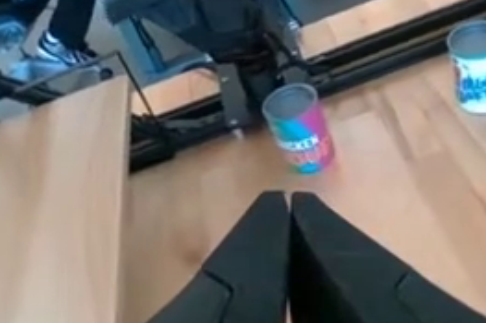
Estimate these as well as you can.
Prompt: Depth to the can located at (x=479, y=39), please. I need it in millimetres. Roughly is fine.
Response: Approx. 660mm.

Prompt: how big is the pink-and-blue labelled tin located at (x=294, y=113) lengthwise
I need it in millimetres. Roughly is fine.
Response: Approx. 106mm.

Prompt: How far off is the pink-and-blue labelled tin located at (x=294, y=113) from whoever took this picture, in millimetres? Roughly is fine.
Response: Approx. 698mm.

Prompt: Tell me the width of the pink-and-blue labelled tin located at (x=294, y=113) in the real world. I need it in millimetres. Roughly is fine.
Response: Approx. 61mm.

